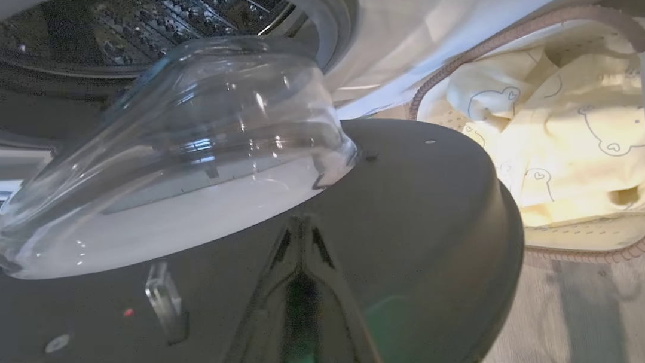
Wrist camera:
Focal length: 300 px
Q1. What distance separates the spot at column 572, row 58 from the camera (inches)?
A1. Maybe 12.3 inches.

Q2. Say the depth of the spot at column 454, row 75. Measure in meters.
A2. Maybe 0.338 meters.

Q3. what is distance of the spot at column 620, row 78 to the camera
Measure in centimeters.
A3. Roughly 27.5 centimeters from the viewpoint.

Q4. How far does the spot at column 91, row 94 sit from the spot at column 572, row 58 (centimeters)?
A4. ~51.0 centimeters

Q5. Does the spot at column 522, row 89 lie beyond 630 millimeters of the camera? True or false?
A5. False

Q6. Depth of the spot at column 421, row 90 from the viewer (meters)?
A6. Depth: 0.405 meters.

